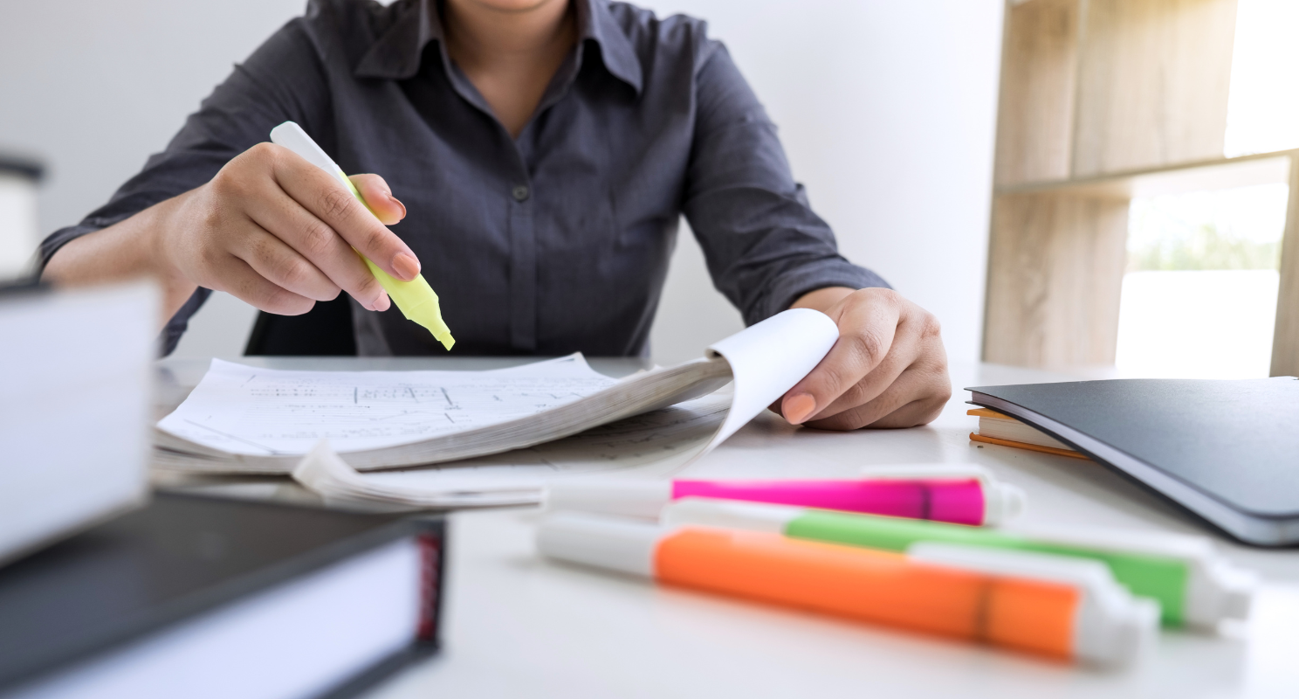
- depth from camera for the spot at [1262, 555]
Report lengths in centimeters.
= 26.9
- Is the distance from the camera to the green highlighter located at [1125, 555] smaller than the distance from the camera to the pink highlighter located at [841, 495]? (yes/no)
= yes
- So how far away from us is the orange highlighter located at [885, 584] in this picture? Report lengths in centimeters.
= 20.6
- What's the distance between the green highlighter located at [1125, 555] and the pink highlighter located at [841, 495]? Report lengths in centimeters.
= 7.7
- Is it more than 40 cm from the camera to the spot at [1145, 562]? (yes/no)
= no
